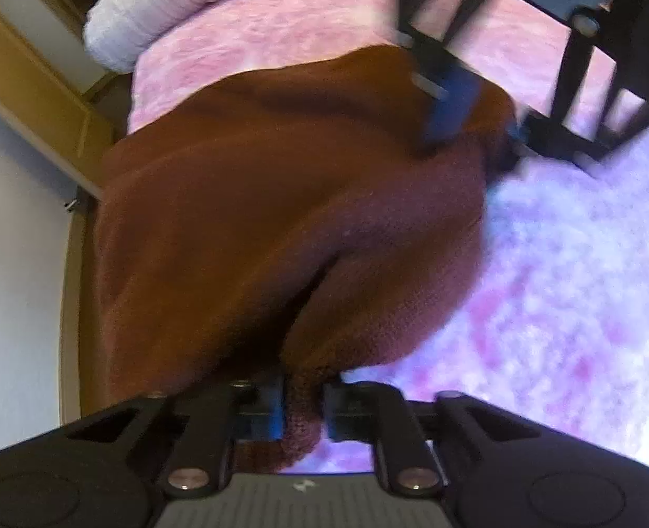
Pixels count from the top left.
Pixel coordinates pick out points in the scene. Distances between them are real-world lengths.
As the crow flies, the point at (273, 481) to the point at (463, 193) is 150 mm.
Measured from the camera, the point at (463, 193) is 171 mm away.
Seen from the camera, the point at (273, 481) lies at a depth of 60 mm.
From the lens, the point at (541, 387) is about 134 mm away.
